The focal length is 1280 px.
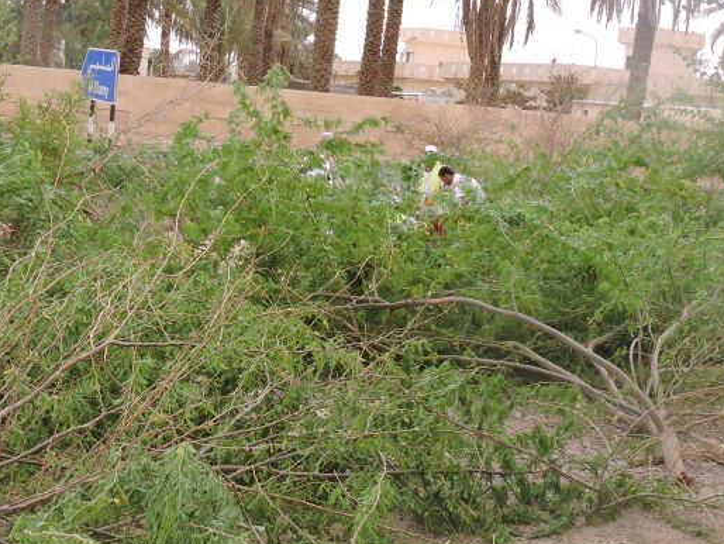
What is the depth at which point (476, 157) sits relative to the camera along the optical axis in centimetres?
1333

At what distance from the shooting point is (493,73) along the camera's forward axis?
117 ft

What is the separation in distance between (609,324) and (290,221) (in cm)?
236

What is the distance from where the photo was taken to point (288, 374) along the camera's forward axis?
482cm

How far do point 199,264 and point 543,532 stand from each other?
1850 millimetres

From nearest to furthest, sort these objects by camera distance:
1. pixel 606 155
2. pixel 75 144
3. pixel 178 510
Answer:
1. pixel 178 510
2. pixel 75 144
3. pixel 606 155

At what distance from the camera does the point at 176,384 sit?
15.0ft

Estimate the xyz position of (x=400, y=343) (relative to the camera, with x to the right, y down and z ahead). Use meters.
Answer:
(0.19, 0.36, 6.65)

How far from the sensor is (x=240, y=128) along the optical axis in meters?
7.31

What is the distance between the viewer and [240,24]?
33.1 metres

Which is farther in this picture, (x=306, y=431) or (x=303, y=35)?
(x=303, y=35)

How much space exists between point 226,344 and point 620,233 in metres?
3.82

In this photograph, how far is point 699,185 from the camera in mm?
10759

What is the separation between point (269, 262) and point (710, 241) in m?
2.17

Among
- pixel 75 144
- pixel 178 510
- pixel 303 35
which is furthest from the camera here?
pixel 303 35

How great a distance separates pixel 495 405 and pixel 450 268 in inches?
57.3

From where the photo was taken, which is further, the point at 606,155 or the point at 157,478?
the point at 606,155

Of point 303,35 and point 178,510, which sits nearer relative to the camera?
point 178,510

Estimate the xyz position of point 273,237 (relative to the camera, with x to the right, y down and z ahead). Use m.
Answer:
(-0.45, -0.18, 6.58)

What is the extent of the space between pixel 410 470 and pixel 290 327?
0.76 metres

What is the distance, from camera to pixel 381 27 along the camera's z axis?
3117cm

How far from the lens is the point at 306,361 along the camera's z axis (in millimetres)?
5758

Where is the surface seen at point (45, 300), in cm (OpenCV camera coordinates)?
(-118, 11, 469)
